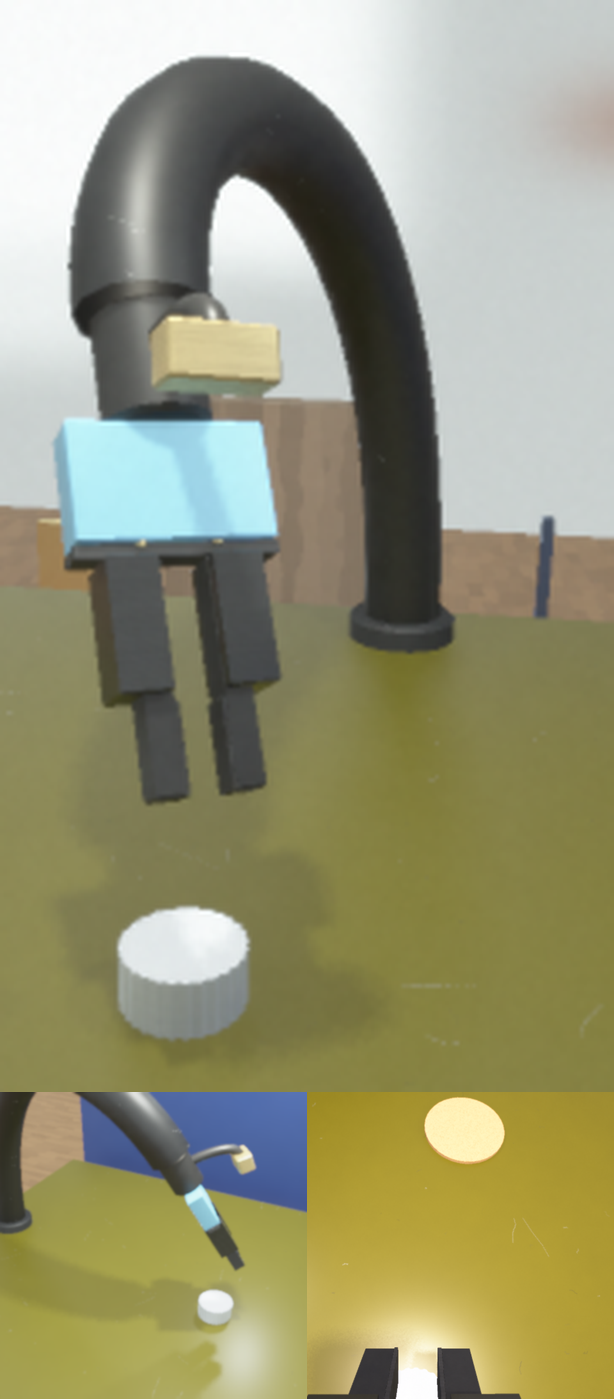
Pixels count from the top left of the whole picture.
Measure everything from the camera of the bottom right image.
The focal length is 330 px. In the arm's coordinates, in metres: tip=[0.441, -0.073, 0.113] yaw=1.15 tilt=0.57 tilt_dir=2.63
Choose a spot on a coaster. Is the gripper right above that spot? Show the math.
Coaster: pixel (464, 1130)
Where the gripper would land: (412, 1370)
Gap right in the image ≈ 0.050 m
Gap up in the image ≈ 0.239 m
Image right, in the arm's axes = (cos(yaw), sin(yaw)) = (cos(1.15), sin(1.15)) = (0.408, 0.913)
Image up, in the arm's axes = (-sin(yaw), cos(yaw)) = (-0.913, 0.408)
Move = gap right · image right + gap up · image up = 0.050 · (0.408, 0.913) + 0.239 · (-0.913, 0.408) = (-0.198, 0.143) m
Target = tip + move = (0.441, -0.073) + (-0.198, 0.143) = (0.243, 0.070) m
Length of the move = √((-0.198)² + 0.143²) = 0.244 m
Lined up (within 0.02 m)? 0.244 ≥ 0.02, so no
